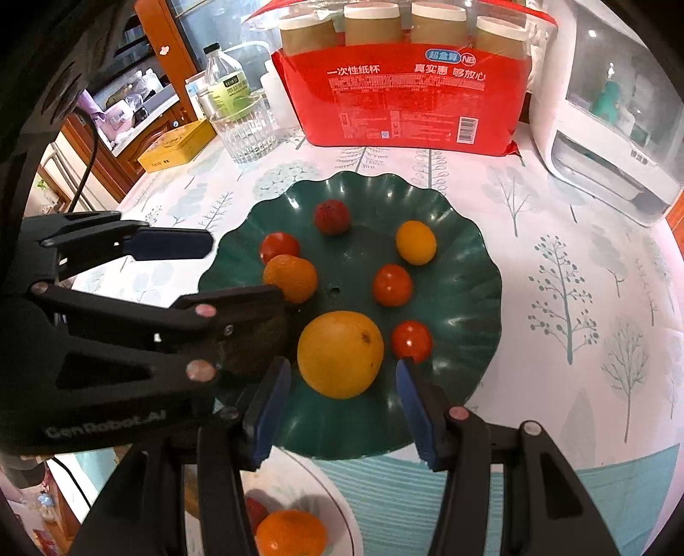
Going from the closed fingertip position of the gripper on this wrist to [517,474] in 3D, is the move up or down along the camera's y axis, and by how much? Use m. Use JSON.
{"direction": "down", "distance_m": 0.017}

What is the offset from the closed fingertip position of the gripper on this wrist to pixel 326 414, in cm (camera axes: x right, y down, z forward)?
(-1.2, 4.3, 3.1)

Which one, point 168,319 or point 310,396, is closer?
point 168,319

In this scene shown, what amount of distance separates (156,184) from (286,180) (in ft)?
1.072

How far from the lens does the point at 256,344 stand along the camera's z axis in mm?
151

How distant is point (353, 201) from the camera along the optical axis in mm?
237

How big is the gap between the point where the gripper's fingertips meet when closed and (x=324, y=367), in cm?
1.5

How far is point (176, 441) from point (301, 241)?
0.197 m

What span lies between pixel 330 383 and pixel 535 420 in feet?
0.508

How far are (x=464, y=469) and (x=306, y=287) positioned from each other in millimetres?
151

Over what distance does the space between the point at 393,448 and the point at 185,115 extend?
1.795 meters

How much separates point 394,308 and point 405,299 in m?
0.015

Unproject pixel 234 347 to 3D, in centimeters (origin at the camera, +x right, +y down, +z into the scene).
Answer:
(-6.7, 3.3, 14.7)

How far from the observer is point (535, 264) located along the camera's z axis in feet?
0.627

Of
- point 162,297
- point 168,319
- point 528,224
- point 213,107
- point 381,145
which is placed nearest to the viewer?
point 168,319

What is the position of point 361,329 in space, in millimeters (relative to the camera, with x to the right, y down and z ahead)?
(10, 20, 143)

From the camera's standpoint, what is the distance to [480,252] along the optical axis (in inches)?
7.11

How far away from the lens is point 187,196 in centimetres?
32.8

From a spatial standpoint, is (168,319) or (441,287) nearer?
(168,319)

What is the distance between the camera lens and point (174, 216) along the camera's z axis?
31.3 centimetres

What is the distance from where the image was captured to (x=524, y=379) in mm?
153

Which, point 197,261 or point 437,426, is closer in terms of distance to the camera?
point 437,426

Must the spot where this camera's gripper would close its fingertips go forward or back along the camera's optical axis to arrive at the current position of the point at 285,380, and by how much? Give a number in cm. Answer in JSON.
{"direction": "back", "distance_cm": 2.1}

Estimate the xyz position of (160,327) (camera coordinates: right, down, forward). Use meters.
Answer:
(-0.054, 0.010, 0.063)

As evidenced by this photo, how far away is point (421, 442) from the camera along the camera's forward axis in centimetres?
7.7

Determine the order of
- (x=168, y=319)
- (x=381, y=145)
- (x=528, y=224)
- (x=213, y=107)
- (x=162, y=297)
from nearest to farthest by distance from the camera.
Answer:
(x=168, y=319) < (x=528, y=224) < (x=162, y=297) < (x=381, y=145) < (x=213, y=107)

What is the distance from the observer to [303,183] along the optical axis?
0.795 feet
